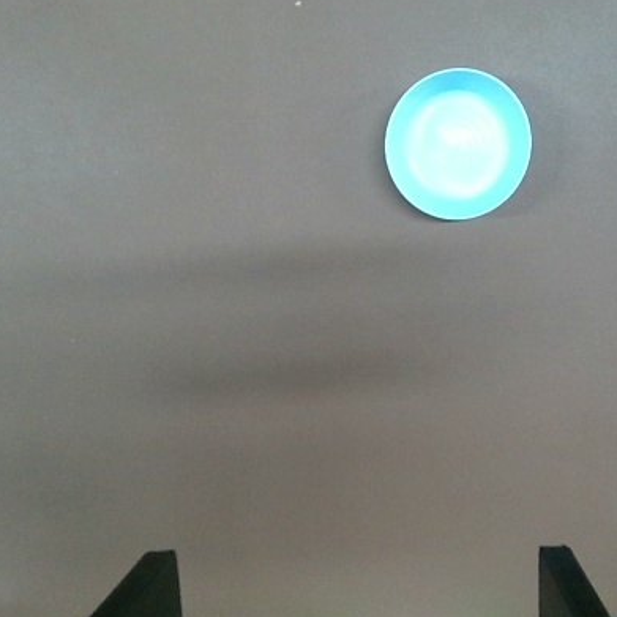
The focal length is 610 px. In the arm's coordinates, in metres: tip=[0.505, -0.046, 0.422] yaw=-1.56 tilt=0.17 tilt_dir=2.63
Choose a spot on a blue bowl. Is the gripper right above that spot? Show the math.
Blue bowl: pixel (456, 134)
Spot straight below the gripper: (423, 279)
Gap right in the image ≈ 0.029 m
Gap up in the image ≈ 0.129 m
Image right, in the arm's axes = (cos(yaw), sin(yaw)) = (cos(-1.56), sin(-1.56)) = (0.011, -1.000)
Image up, in the arm's axes = (-sin(yaw), cos(yaw)) = (1.000, 0.011)
Move = gap right * image right + gap up * image up = 0.029 * (0.011, -1.000) + 0.129 * (1.000, 0.011) = (0.129, -0.028) m
Goal = tip + move = (0.505, -0.046) + (0.129, -0.028) = (0.634, -0.074) m
Length of the move = sqrt(0.129^2 + (-0.028)^2) = 0.132 m
Lined up (within 0.02 m)? 0.132 >= 0.02, so no
